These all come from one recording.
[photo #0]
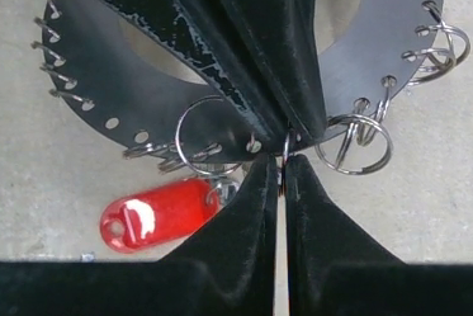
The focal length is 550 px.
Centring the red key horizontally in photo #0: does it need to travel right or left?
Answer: right
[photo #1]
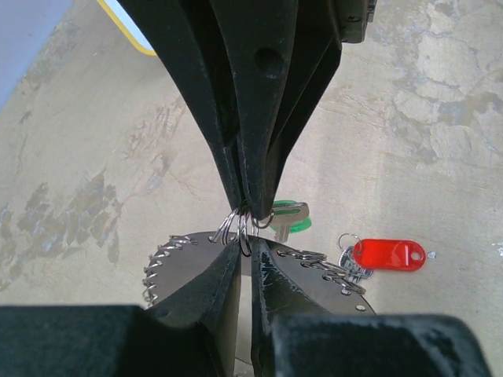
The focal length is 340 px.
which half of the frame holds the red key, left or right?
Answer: right
